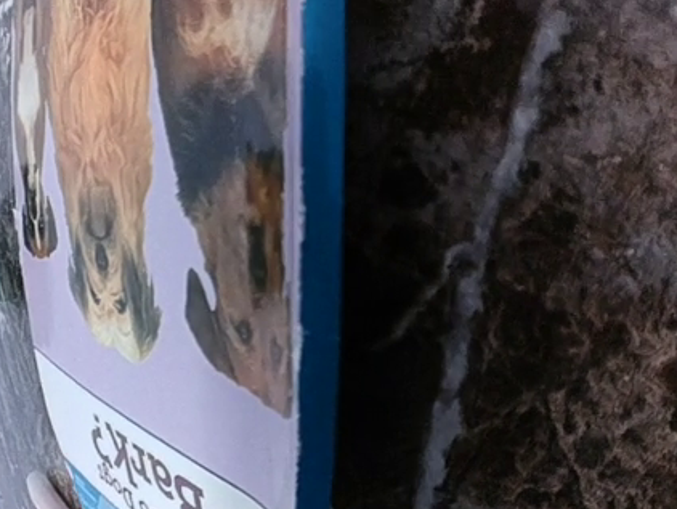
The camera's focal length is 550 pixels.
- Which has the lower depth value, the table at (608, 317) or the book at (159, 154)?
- The table
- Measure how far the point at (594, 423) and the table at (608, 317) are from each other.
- Roughly 1.5 centimetres
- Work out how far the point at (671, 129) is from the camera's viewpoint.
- Roughly 5.6 centimetres
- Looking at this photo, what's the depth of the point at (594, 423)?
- Roughly 6.7 centimetres
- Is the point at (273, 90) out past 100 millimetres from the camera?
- No
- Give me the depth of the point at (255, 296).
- Roughly 8.7 centimetres
